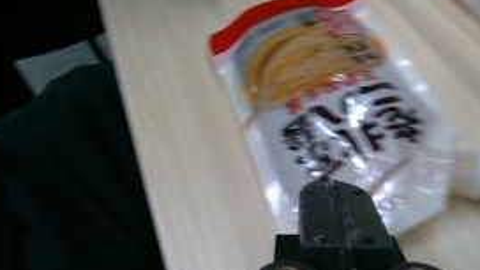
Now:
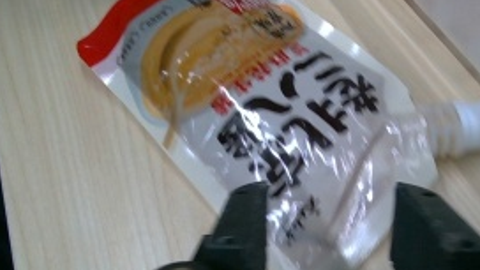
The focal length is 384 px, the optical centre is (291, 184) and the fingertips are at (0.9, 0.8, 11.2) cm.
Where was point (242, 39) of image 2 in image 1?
[327, 58]
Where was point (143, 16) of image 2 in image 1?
[262, 25]
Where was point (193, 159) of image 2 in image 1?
[259, 142]
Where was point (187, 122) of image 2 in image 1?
[265, 113]
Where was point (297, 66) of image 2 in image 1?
[363, 89]
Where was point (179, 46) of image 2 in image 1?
[278, 53]
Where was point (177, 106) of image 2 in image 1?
[261, 99]
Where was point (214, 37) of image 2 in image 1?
[306, 52]
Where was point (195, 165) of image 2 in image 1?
[259, 147]
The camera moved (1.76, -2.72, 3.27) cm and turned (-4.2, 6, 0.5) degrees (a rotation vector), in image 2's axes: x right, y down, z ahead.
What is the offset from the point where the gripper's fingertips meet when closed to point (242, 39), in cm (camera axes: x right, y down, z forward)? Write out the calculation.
In image 1: (327, 58)
Lens distortion: small
With the camera's turn undone = (327, 58) rotated by (4.2, -6, -0.5) degrees = (286, 26)
Shift in x = 286 - 242 = 44 px
Pixels from centre = 286 - 291 = -5 px
Depth = (focal length * move right - pixels from centre * move ahead) / shift = (384 * 1.76 - (-5) * 3.27) / 44 = (675.84 - (-16.35)) / 44 = 692.19 / 44 = 15.7 cm
Right of the camera = (x - centre x) * depth / focal length = (242 - 291) * 15.7 / 384 = -2.0 cm
Down from the camera = (y - centre y) * depth / focal length = (39 - 184) * 15.7 / 384 = -5.9 cm
Offset = (right, down, depth) - fingertips = (-2.0, -5.9, 15.7) - (0.9, 0.8, 11.2) = (-2.9, -6.7, 4.5) cm
Would closing now pinch that exact spot? no
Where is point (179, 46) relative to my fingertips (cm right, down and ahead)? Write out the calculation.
In image 1: (278, 53)
Lens distortion: small
With the camera's turn undone = (278, 53) rotated by (4.2, -6, -0.5) degrees = (235, 20)
Shift in x = 235 - 179 = 56 px
Pixels from centre = 235 - 291 = -56 px
Depth = (focal length * move right - pixels from centre * move ahead) / shift = (384 * 1.76 - (-56) * 3.27) / 56 = (675.84 - (-183.12)) / 56 = 858.96 / 56 = 15.3 cm
Right of the camera = (x - centre x) * depth / focal length = (179 - 291) * 15.3 / 384 = -4.5 cm
Down from the camera = (y - centre y) * depth / focal length = (46 - 184) * 15.3 / 384 = -5.5 cm
Offset = (right, down, depth) - fingertips = (-4.5, -5.5, 15.3) - (0.9, 0.8, 11.2) = (-5.4, -6.3, 4.1) cm
Would closing now pinch that exact spot? no
